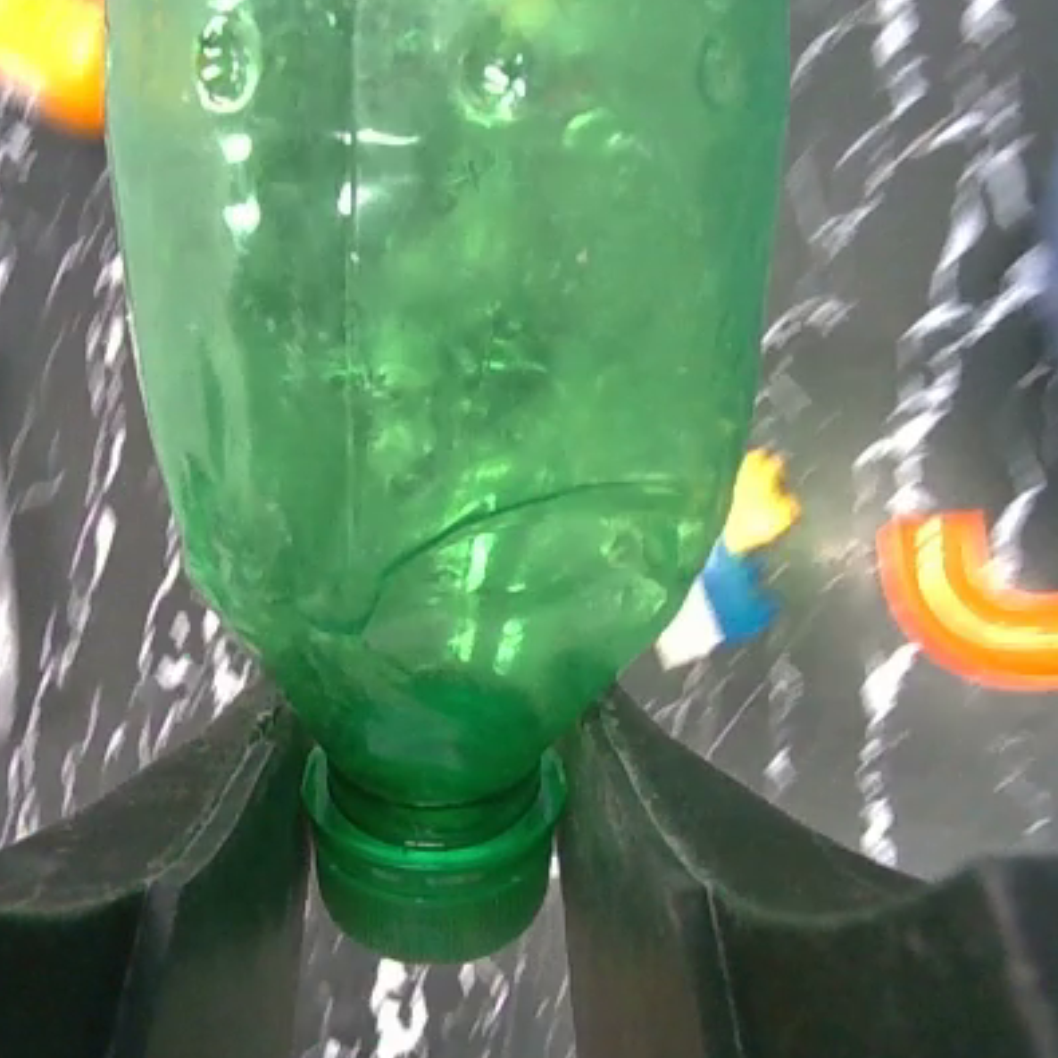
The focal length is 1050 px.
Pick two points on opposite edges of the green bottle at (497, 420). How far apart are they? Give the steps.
Real span ≈ 5.7 cm
Edge pixels: (151, 420), (745, 420)
Apparent span = 745 − 151 = 594 px
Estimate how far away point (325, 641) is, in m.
0.10
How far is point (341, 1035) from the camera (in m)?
0.48
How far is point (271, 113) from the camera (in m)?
0.08
